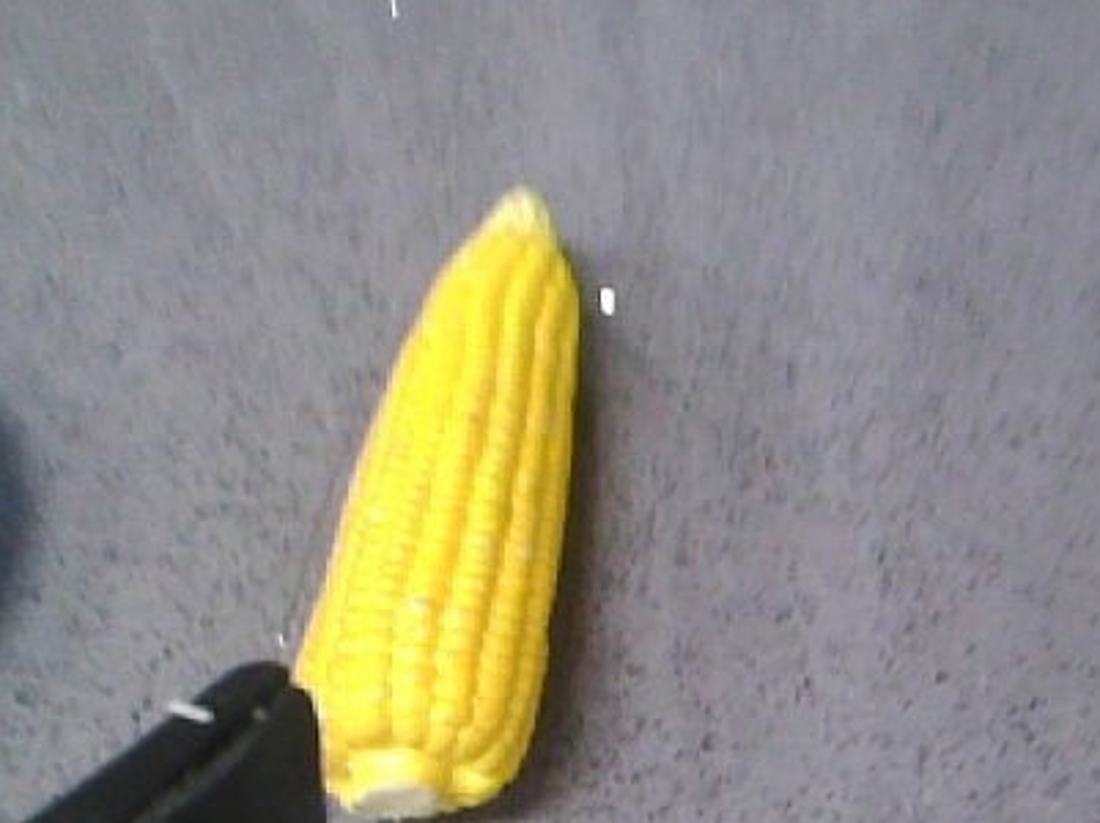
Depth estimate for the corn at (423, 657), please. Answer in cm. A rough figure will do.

26 centimetres

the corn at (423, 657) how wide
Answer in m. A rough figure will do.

0.05 metres

